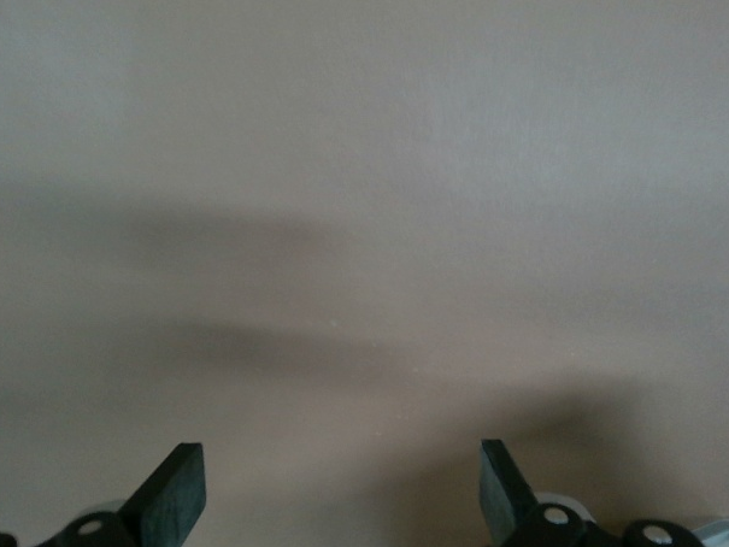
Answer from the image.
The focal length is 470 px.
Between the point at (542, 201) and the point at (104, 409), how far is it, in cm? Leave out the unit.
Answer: 31.4
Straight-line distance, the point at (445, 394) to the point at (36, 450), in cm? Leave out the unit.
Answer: 27.3
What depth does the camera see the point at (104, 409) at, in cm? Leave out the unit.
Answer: 30.6
